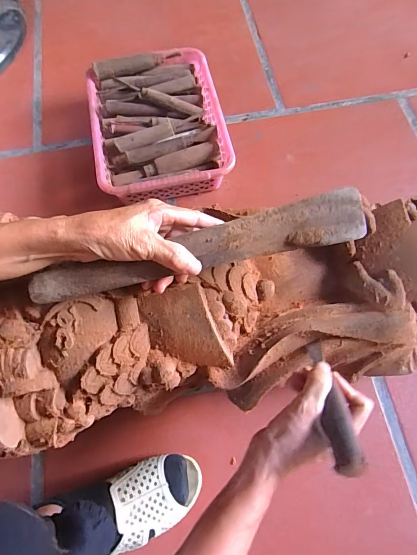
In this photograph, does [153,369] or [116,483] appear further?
[116,483]

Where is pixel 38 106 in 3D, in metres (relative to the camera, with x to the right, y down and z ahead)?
(-0.370, -0.373, 0.766)

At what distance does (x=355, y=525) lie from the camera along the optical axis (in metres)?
0.47

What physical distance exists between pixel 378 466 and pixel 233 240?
0.40 m

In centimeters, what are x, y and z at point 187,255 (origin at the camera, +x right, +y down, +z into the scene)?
(-2.0, -2.1, 33.1)

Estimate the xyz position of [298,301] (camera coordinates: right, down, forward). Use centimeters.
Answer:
(11.4, 3.0, 44.3)

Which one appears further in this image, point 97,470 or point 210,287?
point 97,470

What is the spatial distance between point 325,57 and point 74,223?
76.9 centimetres

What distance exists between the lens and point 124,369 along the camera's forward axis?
0.38 meters

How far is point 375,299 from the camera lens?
1.355 ft

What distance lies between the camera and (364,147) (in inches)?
27.58

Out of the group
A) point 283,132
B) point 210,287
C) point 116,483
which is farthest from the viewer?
point 283,132

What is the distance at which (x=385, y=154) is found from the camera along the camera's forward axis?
2.265 ft

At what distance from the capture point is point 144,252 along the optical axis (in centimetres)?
32.0

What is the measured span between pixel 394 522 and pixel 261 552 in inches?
7.15

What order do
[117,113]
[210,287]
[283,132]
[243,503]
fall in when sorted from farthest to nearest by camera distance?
1. [283,132]
2. [117,113]
3. [210,287]
4. [243,503]

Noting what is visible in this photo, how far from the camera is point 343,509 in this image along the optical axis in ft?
1.57

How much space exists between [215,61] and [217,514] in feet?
2.76

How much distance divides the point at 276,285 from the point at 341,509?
0.32 m

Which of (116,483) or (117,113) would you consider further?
(117,113)

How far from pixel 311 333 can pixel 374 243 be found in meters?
0.14

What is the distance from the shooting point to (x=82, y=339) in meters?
0.37

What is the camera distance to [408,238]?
1.376 feet
